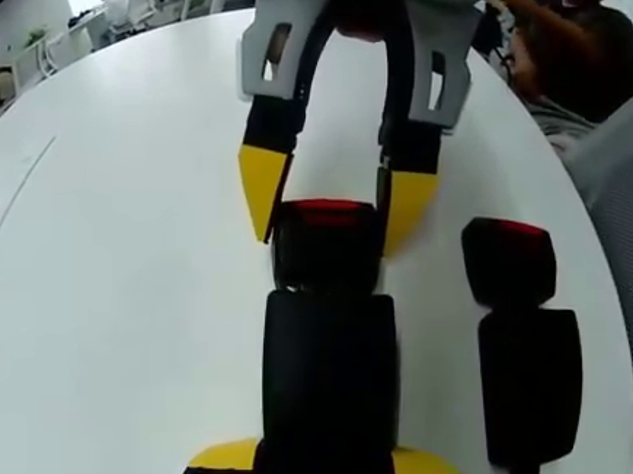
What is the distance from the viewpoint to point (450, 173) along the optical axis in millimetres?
201

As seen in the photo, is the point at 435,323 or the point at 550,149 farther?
the point at 550,149

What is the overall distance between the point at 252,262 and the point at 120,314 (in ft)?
0.270

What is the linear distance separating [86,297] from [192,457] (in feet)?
0.382

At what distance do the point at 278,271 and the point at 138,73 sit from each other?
0.388m

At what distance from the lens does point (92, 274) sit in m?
0.158

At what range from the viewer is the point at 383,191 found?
14.1 cm

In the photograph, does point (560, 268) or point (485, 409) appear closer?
point (485, 409)

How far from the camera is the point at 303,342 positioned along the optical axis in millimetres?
106

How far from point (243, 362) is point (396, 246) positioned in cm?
10.0

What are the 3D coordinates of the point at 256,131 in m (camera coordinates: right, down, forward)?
(-0.026, -0.047, 0.129)

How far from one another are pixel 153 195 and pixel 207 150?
0.052 meters

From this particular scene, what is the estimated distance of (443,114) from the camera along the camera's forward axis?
124 mm

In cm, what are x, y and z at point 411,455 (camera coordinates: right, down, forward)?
(3.3, 7.3, 8.2)

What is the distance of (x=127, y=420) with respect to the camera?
0.111 m

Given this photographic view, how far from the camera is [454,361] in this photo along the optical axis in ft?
0.427

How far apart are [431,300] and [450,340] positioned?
2.3 cm

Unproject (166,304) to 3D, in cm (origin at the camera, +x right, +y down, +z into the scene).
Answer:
(-8.0, 3.3, 14.7)

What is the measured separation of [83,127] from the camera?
0.265 metres

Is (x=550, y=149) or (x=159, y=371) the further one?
(x=550, y=149)

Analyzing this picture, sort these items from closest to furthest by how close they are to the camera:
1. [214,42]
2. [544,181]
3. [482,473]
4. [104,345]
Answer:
[482,473]
[104,345]
[544,181]
[214,42]

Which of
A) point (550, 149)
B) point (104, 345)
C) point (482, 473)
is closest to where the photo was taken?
point (482, 473)

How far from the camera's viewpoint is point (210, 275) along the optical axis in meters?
0.156
